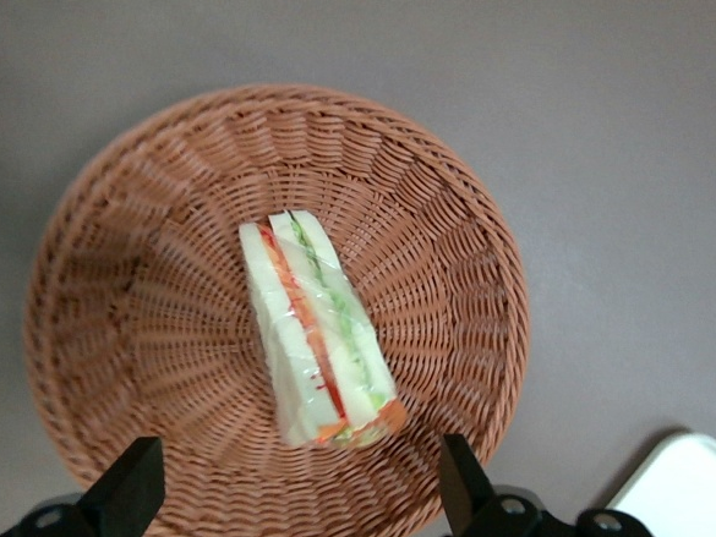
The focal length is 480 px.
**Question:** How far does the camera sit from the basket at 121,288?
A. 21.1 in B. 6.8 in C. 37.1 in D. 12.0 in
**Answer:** D

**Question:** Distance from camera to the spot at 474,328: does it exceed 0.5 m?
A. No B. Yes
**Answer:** A

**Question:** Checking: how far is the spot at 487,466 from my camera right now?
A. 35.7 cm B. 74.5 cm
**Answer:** A

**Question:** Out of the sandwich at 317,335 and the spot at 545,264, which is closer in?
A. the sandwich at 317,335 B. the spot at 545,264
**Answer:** A

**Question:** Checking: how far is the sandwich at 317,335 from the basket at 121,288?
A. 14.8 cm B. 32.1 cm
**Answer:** A

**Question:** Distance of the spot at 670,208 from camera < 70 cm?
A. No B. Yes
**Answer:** B

